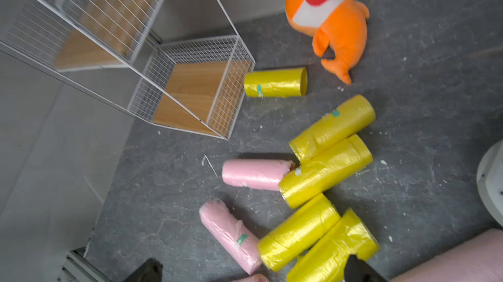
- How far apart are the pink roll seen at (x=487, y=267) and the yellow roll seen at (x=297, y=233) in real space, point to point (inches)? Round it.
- Around 8 in.
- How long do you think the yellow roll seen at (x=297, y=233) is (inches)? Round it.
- Around 5 in.
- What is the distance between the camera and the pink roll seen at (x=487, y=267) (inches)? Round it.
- Around 9 in.
